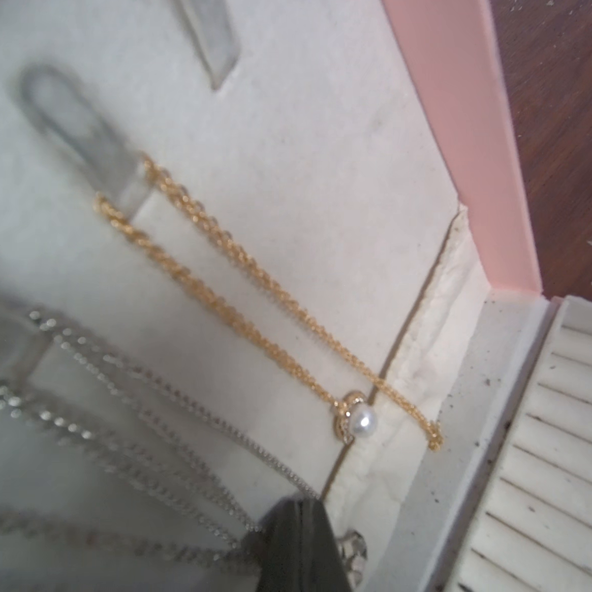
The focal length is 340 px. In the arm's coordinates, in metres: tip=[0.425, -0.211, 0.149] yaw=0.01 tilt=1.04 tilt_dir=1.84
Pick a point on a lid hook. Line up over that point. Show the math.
Lid hook: pixel (93, 139)
Going straight down, the gripper lands at: (310, 500)
Gap right in the picture ≈ 0.000 m
Gap up in the picture ≈ 0.046 m
Picture right, in the arm's axes = (cos(yaw), sin(yaw)) = (cos(0.01), sin(0.01)) = (1.000, 0.010)
Picture up, in the arm's axes = (-sin(yaw), cos(yaw)) = (-0.010, 1.000)
Move = gap right · picture right + gap up · picture up = 0.000 · (1.000, 0.010) + 0.046 · (-0.010, 1.000) = (0.000, 0.046) m
Target = tip + move = (0.425, -0.211) + (0.000, 0.046) = (0.425, -0.165) m
Distance to move = √(0.000² + 0.046²) = 0.046 m
Lined up to begin with (within 0.02 m)? 0.046 ≥ 0.02, so no
